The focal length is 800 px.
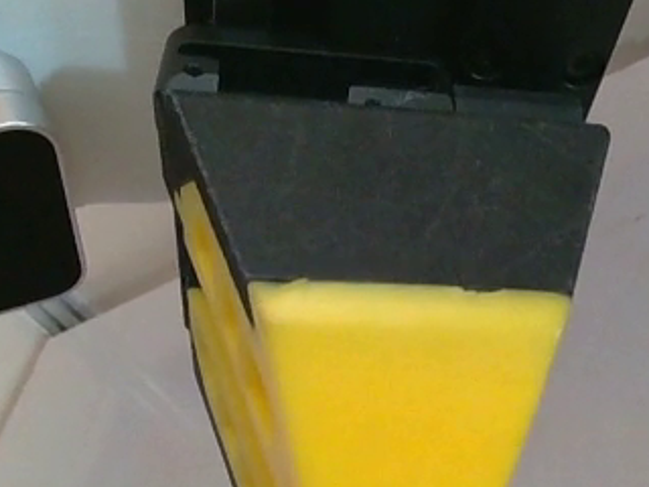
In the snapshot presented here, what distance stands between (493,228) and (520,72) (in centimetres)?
4.0

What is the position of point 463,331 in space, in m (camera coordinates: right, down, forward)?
(0.015, 0.009, 0.084)

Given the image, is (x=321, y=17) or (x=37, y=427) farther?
(x=37, y=427)

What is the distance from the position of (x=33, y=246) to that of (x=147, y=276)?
0.732 m

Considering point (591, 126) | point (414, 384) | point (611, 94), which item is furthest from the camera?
point (611, 94)

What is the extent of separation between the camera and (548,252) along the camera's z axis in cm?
9.0

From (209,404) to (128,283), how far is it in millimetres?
760

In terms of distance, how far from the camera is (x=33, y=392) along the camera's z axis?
78.0 centimetres

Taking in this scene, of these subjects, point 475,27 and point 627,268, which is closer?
point 475,27

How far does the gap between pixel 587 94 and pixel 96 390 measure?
0.651 meters

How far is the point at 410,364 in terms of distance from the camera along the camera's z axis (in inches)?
3.31

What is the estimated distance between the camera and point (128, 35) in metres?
0.144

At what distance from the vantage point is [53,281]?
15.3cm

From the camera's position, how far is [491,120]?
0.106 meters

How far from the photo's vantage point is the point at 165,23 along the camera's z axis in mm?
144

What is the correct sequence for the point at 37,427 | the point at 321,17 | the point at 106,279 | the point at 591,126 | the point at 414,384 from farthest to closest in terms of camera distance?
the point at 106,279 > the point at 37,427 > the point at 321,17 > the point at 591,126 > the point at 414,384

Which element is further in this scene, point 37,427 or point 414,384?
point 37,427

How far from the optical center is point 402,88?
12.3 cm

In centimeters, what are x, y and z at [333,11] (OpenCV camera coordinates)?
(0.2, -3.4, 12.1)

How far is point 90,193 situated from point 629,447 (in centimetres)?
29.6

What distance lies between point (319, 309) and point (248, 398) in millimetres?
22

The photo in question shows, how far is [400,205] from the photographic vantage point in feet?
0.309

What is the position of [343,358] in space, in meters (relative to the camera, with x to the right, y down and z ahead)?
(0.002, 0.012, 0.084)
